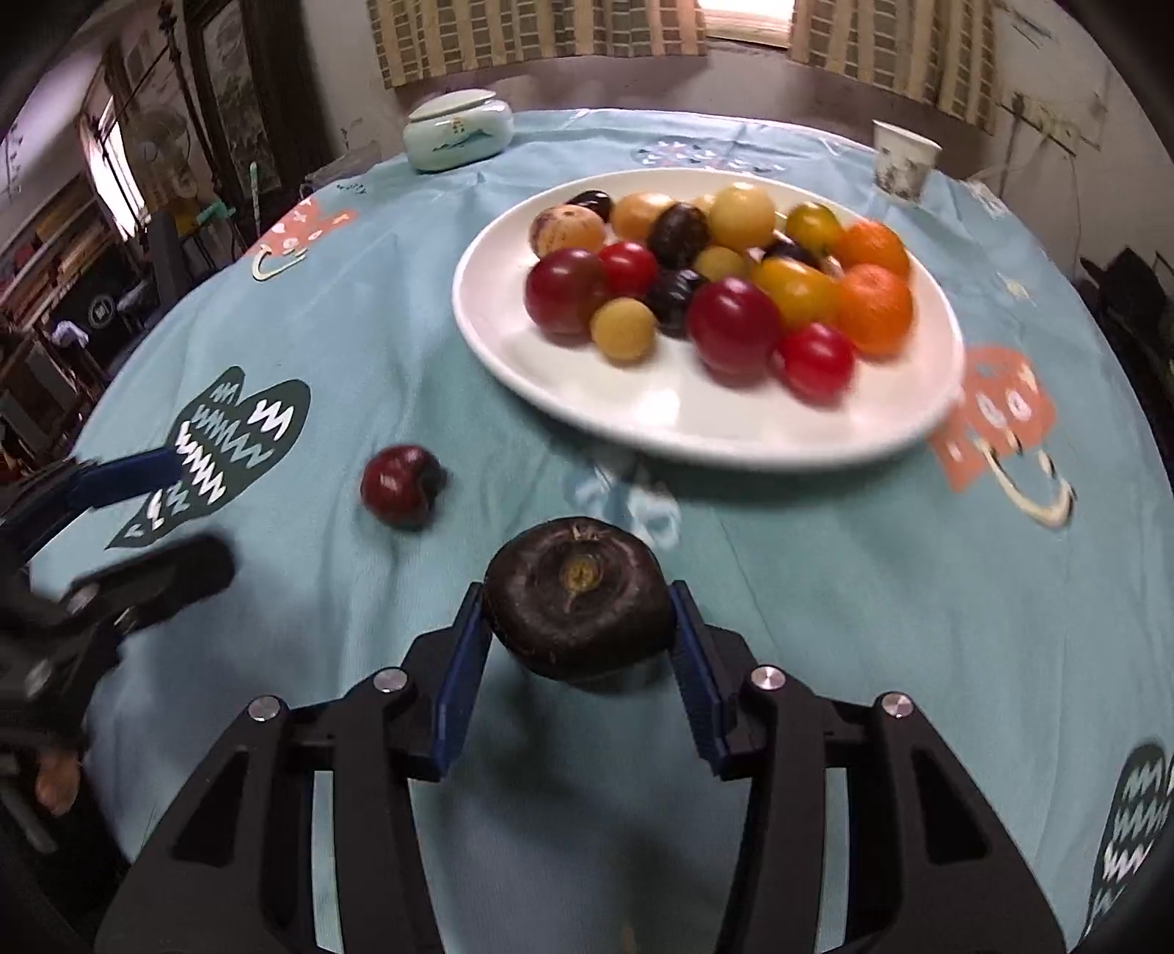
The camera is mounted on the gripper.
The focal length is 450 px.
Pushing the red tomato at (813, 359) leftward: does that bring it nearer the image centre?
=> Yes.
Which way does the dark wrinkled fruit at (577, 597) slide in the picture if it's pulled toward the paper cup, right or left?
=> Right.
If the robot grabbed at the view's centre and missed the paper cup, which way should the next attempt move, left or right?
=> Right.
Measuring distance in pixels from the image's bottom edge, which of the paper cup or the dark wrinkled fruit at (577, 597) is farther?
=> The paper cup.
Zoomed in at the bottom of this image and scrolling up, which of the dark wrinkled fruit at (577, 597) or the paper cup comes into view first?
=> The dark wrinkled fruit.
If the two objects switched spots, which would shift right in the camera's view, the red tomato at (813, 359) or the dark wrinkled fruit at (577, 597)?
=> The dark wrinkled fruit.
